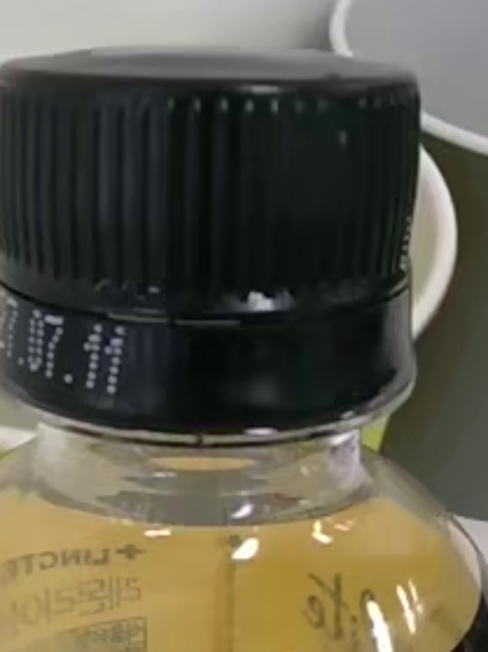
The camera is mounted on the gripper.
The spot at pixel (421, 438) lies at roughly 18 inches from the camera.
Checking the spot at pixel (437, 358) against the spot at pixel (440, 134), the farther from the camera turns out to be the spot at pixel (437, 358).
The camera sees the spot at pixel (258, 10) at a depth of 16 inches.
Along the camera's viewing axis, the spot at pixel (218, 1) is 16 inches out.
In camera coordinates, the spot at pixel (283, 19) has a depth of 17 inches.
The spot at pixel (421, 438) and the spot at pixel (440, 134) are 7 inches apart.
